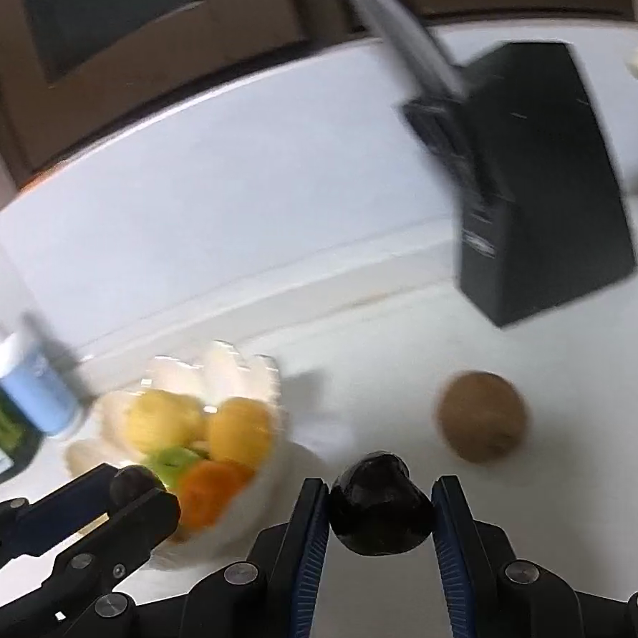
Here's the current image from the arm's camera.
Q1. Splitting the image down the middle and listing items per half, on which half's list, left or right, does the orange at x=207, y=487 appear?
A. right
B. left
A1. B

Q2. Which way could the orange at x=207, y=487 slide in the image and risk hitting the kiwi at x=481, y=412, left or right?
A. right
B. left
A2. A

